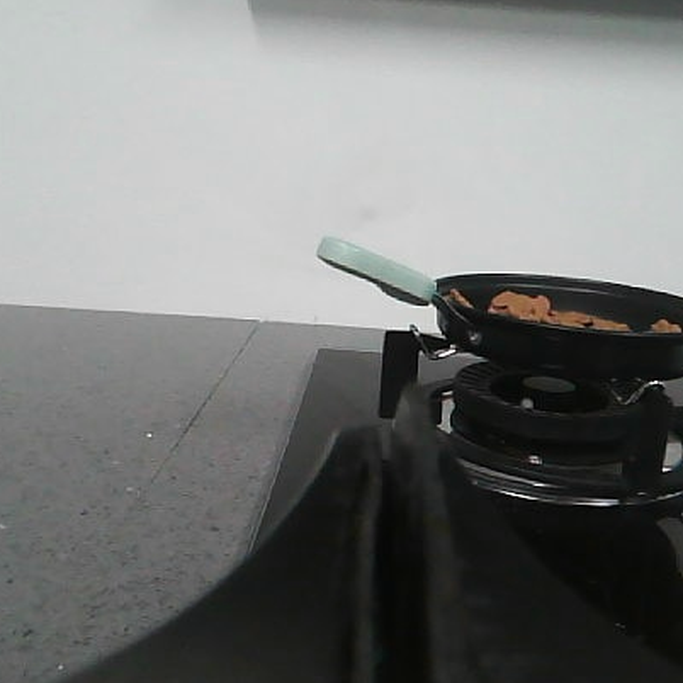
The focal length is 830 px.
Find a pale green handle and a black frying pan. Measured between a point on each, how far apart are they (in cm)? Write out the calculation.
Pale green handle: pixel (376, 269), depth ≈ 39.1 cm
Black frying pan: pixel (583, 338), depth ≈ 39.3 cm
Gap in the image plane ≈ 10.3 cm
Depth gap = 39.3 - 39.1 = 0.2 cm
Total distance = √(gap in the image plane² + depth gap²) = √(10.3² + 0.2²) = 10.3 cm
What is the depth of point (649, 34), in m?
0.699
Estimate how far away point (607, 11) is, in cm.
69.4
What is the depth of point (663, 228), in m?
0.740
